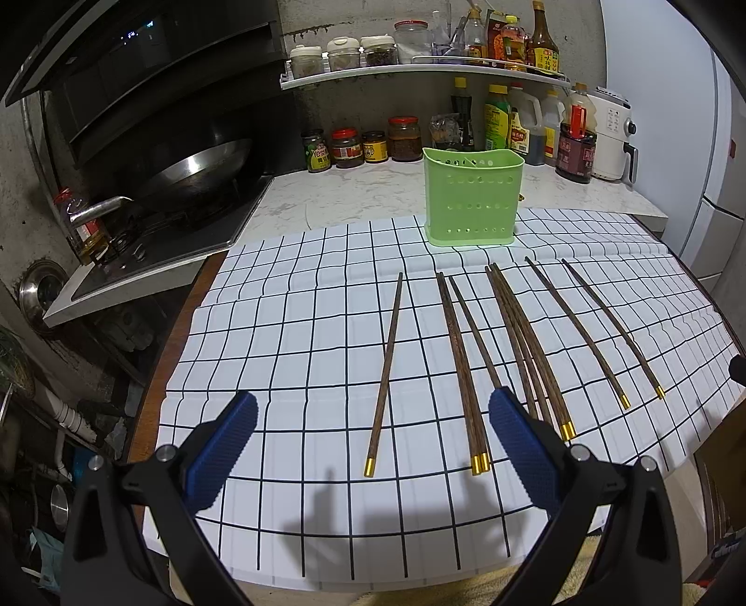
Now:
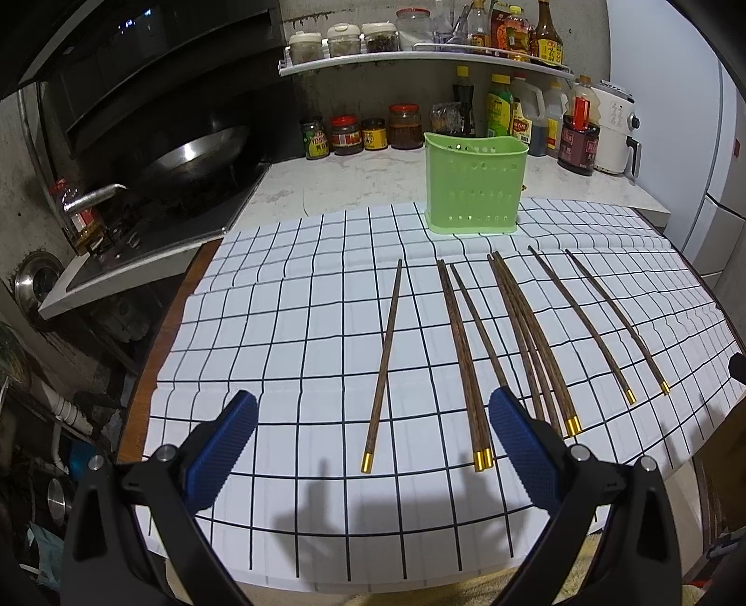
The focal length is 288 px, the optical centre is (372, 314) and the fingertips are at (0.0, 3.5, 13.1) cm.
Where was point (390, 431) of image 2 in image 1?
[391, 437]
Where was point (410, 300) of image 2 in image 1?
[410, 312]
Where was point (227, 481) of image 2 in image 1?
[230, 483]
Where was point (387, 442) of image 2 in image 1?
[388, 448]
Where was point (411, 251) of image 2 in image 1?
[411, 264]
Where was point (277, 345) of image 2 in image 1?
[283, 356]
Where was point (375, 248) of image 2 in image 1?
[376, 261]
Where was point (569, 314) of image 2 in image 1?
[565, 323]
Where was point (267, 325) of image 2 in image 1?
[273, 336]
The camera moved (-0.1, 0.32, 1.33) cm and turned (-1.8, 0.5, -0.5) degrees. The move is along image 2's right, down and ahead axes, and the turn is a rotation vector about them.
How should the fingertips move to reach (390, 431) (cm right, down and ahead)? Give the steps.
Match in image 1: (391, 437)
Lens distortion: small
Corrected for the turn = (391, 437) rotated by (1.8, -0.5, 0.5) degrees = (387, 427)
Disparity in y = 427 - 431 = -4 px, too small to triangulate
Estimated depth ≈ 21.9 cm
Right of the camera ≈ 1.5 cm
Down from the camera ≈ 9.4 cm
From the fingertips = (right, down, depth) - fingertips = (1.5, 9.4, 21.9) - (0.0, 3.5, 13.1) = (1.5, 5.9, 8.8) cm
Between the fingers? no
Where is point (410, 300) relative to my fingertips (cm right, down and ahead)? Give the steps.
Match in image 1: (410, 312)
Lens distortion: small
Corrected for the turn = (410, 312) rotated by (1.8, -0.5, 0.5) degrees = (408, 303)
Disparity in y = 303 - 300 = 3 px, too small to triangulate
Estimated depth ≈ 31.5 cm
Right of the camera = (x - centre x) · depth / focal length = (410 - 372) · 31.5 / 288 = 4.2 cm
Down from the camera = (y - centre y) · depth / focal length = (300 - 314) · 31.5 / 288 = -1.5 cm
From the fingertips = (right, down, depth) - fingertips = (4.2, -1.5, 31.5) - (0.0, 3.5, 13.1) = (4.2, -5.0, 18.4) cm
Between the fingers? no
